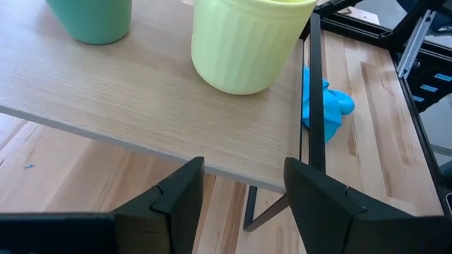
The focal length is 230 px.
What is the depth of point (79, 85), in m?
0.182
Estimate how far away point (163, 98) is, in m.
0.191
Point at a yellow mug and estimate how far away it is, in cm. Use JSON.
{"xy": [247, 30], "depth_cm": 14.6}
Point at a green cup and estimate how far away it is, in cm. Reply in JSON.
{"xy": [94, 20], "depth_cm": 18.6}
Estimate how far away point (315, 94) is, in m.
0.177
